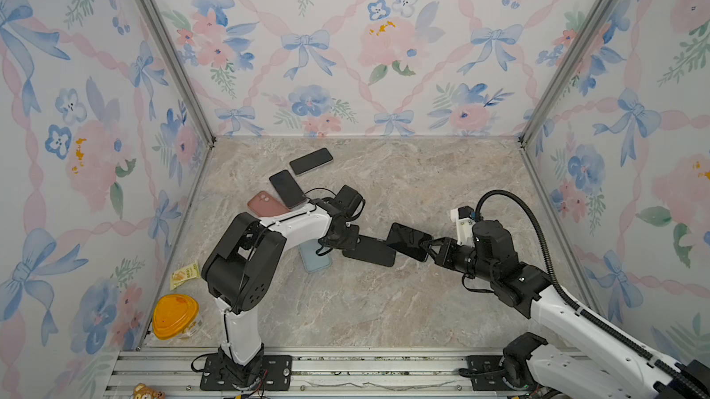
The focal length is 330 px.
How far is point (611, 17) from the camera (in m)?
0.871
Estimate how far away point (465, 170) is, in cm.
114.7
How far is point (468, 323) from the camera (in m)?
0.832
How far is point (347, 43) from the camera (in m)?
0.989
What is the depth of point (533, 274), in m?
0.599
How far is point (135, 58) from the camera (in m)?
0.855
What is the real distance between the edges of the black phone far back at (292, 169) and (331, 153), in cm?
14.8
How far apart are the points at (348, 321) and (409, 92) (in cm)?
73.8
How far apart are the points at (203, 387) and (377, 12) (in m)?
1.027
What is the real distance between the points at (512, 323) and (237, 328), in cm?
66.8
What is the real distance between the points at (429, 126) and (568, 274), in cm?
63.6
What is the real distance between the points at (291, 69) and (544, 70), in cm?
80.4
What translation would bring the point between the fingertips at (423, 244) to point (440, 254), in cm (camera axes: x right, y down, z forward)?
1.6, 0.2, -9.3
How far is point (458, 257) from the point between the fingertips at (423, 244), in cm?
11.8
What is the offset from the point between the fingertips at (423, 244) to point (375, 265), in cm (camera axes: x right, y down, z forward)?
-10.9, 8.1, 11.1
